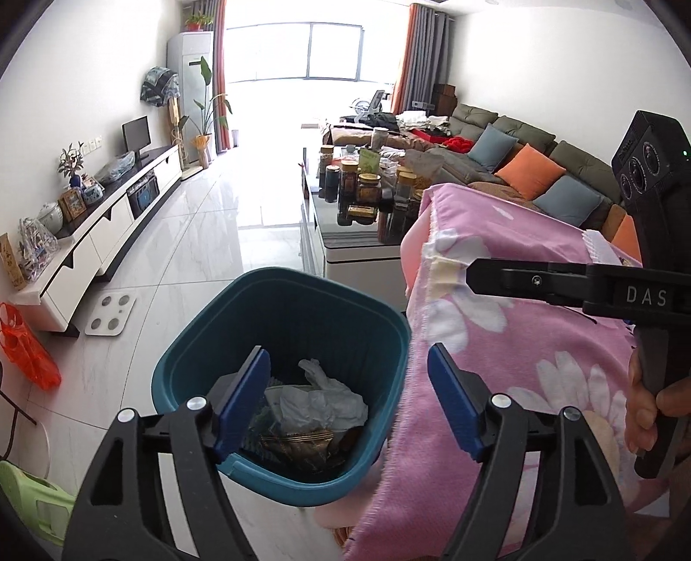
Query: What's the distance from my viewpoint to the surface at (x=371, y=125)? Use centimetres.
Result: About 245.2cm.
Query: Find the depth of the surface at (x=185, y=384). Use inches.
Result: About 7.5in.
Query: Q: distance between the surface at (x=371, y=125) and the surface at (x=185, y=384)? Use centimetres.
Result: About 286.0cm.
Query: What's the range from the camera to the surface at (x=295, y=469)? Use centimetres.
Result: About 25.8cm.
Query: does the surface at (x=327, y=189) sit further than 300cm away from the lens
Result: No.
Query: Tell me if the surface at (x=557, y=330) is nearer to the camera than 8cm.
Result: No.
